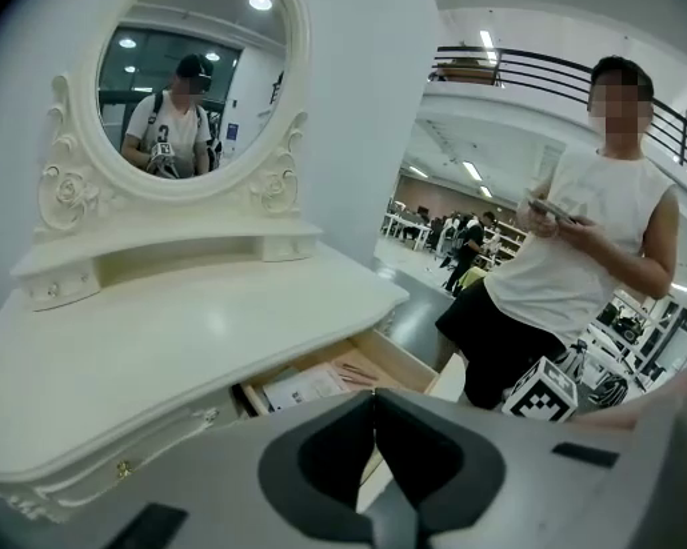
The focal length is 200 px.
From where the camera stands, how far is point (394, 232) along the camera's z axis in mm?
5029

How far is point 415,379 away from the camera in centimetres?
40.5

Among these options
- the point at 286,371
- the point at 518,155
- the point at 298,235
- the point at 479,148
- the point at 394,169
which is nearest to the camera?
the point at 286,371

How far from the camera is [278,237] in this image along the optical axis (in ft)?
1.726

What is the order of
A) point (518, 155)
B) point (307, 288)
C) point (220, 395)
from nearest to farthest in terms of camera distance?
point (220, 395) → point (307, 288) → point (518, 155)

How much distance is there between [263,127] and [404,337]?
176.6cm

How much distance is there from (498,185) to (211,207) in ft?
17.012

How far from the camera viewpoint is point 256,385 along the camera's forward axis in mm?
345

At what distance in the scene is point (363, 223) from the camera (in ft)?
3.131

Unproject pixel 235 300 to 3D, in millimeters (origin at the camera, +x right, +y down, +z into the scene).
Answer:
(-207, 47, 366)

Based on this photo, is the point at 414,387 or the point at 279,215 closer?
the point at 414,387

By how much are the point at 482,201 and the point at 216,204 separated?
5177 millimetres

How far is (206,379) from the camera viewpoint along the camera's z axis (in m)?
0.212

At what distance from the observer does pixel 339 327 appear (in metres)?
0.363

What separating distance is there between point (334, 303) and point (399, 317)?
1.731 metres

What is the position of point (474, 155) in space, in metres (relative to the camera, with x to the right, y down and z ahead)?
(2.675, -2.616, 3.441)

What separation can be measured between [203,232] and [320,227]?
0.442 m

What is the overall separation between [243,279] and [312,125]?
1.619 feet

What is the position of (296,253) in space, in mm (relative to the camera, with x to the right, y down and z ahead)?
(-134, -60, 580)

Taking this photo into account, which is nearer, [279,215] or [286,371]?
[286,371]

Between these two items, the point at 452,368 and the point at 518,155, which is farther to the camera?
the point at 518,155

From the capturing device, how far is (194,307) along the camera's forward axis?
1.051 feet

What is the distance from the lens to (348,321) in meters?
0.384
